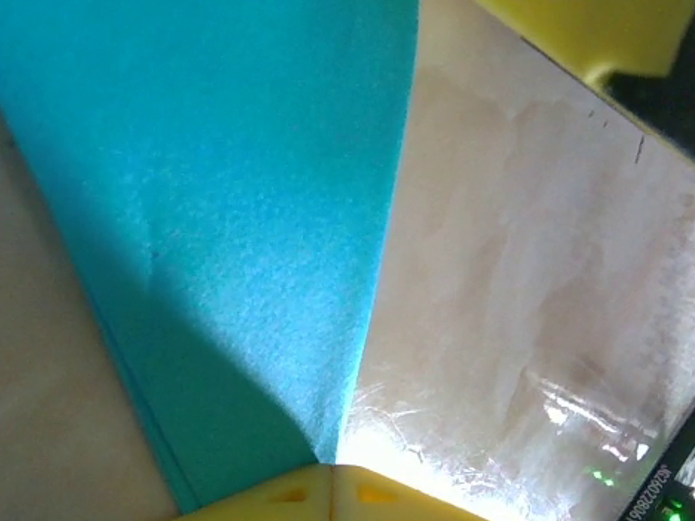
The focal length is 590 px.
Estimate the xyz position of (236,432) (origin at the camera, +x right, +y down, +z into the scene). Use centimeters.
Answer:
(-1.5, 2.3, 7.6)

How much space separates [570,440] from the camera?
0.185m

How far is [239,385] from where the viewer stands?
74 millimetres

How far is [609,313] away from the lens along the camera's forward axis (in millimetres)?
170

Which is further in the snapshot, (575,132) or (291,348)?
(575,132)

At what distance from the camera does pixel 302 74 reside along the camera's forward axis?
0.217ft

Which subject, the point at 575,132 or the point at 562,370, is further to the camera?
the point at 562,370

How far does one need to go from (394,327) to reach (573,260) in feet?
0.211

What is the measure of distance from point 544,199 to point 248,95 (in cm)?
7.4

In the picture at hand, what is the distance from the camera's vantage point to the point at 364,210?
8.0 cm

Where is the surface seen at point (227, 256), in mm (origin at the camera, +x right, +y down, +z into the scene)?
(-14, 0, 67)

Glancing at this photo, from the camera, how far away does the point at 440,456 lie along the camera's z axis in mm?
122

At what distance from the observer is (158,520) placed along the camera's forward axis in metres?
0.071

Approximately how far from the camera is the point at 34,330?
2.07 inches

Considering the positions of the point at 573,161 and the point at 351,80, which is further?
the point at 573,161

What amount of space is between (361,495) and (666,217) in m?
0.143

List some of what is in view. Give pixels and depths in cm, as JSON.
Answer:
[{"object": "paper", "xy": [239, 172], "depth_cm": 6.5}]

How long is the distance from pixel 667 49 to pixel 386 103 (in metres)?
0.041
